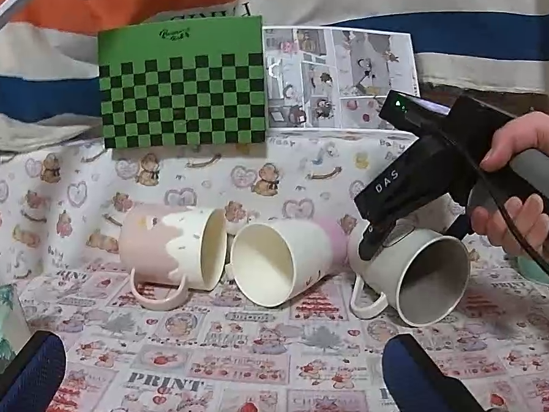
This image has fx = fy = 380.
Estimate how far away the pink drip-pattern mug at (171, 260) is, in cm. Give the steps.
True size: about 9.7 cm
Edges: (169, 309), (174, 207)
Size in the image = sqrt((174 - 169)^2 + (309 - 207)^2) = 102 px
Distance = focal length * true size / size in the image = 380 * 9.7 / 102 = 36.1 cm
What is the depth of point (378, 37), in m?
0.46
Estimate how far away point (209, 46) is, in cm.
34.0
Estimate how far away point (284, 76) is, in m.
0.47
